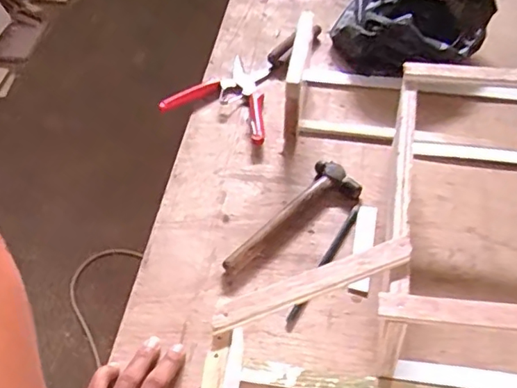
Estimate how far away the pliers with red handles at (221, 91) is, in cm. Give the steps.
Endpoints: (158, 103), (263, 103)
Physical span: about 14.1 cm
Apparent span = 263 - 158 = 105 px
Focal length: about 540 px
Distance = focal length * physical span / apparent span = 540 * 14.1 / 105 = 72.5 cm
